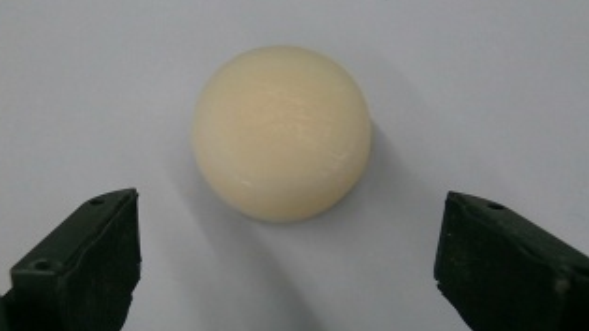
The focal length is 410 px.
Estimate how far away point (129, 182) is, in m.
0.173
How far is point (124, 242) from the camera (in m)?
0.085
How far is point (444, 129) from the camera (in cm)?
18.1
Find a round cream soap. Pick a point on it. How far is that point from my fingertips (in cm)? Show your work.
Where the fingertips would meet: at (280, 204), depth ≈ 11.2 cm
Round cream soap: at (281, 131), depth ≈ 14.3 cm
Forward = object depth - fingertip depth = 14.3 - 11.2 = 3.1 cm
Right of the fingertips ≈ 0.3 cm
Down from the fingertips ≈ -2.4 cm
Distance = sqrt(forward^2 + right^2 + down^2) = sqrt(3.1^2 + 0.3^2 + (-2.4)^2) = 3.9 cm
